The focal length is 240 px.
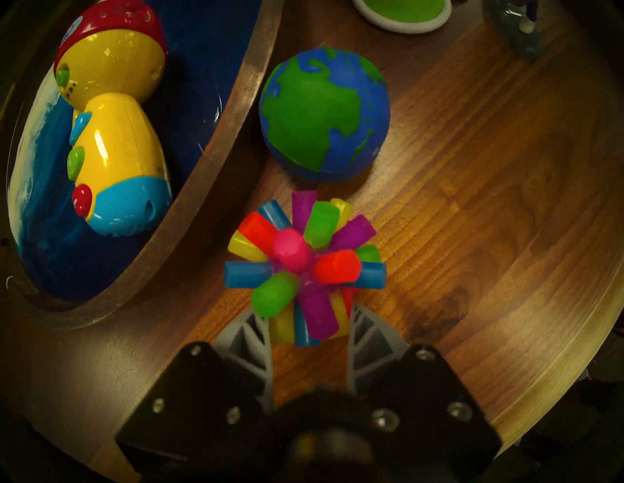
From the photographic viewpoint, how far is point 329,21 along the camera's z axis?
14.4 centimetres

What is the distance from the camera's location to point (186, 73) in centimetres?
14.8

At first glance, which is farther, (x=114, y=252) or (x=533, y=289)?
(x=114, y=252)

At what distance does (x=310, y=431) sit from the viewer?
0.050m

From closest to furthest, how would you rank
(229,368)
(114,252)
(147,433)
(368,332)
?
(147,433)
(229,368)
(368,332)
(114,252)

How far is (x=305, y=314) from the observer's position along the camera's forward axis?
0.323 feet

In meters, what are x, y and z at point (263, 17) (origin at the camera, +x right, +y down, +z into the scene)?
(-0.025, -0.119, 0.105)

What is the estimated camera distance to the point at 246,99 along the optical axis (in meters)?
0.109

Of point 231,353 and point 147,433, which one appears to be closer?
point 147,433

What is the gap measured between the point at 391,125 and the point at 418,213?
58 millimetres

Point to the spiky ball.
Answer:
(303, 266)

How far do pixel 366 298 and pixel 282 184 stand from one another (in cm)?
9.1

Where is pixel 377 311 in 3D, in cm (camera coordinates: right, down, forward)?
(4.2, 4.4, 14.9)

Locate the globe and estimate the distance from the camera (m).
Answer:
[324, 115], 0.087 m

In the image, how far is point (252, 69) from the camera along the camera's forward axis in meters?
0.107

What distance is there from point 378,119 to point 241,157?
0.072 metres

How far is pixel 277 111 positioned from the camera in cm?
9.3

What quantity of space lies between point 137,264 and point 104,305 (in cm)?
4.2

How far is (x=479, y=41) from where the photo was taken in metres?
0.130
